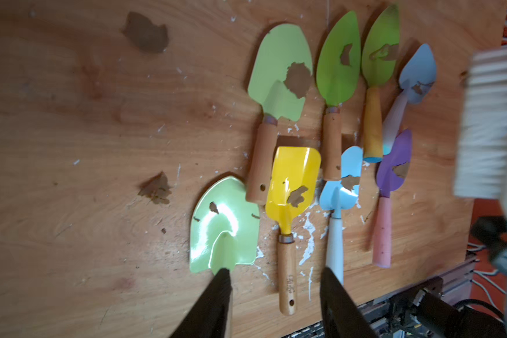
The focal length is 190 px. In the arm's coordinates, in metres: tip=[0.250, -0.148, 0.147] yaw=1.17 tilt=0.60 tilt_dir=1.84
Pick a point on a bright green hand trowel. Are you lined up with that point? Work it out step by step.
Bright green hand trowel: pixel (225, 219)
Spot straight below the gripper: (215, 207)
Gap right in the image: about 0.011 m
Gap up in the image: about -0.015 m
Image right, in the arm's axes = (cos(yaw), sin(yaw)) = (cos(1.17), sin(1.17)) = (0.390, 0.921)
Image up, in the arm's axes = (-sin(yaw), cos(yaw)) = (-0.921, 0.390)
Move = gap right * image right + gap up * image up = 0.011 * (0.390, 0.921) + (-0.015) * (-0.921, 0.390) = (0.018, 0.004) m
Goal = tip + move = (0.250, -0.148) + (0.018, 0.004) = (0.268, -0.144) m
Length of the move = sqrt(0.018^2 + 0.004^2) = 0.018 m
Lined up (within 0.02 m)? 0.018 < 0.02, so yes
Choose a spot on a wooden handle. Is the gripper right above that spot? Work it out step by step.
Wooden handle: pixel (331, 118)
Spot straight below the gripper: (215, 207)
Gap right in the image: about 0.143 m
Gap up in the image: about 0.091 m
Image right, in the arm's axes = (cos(yaw), sin(yaw)) = (cos(1.17), sin(1.17)) = (0.390, 0.921)
Image up, in the arm's axes = (-sin(yaw), cos(yaw)) = (-0.921, 0.390)
Move = gap right * image right + gap up * image up = 0.143 * (0.390, 0.921) + 0.091 * (-0.921, 0.390) = (-0.028, 0.167) m
Goal = tip + move = (0.250, -0.148) + (-0.028, 0.167) = (0.222, 0.019) m
Length of the move = sqrt((-0.028)^2 + 0.167^2) = 0.169 m
Lined up (within 0.02 m)? 0.169 >= 0.02, so no
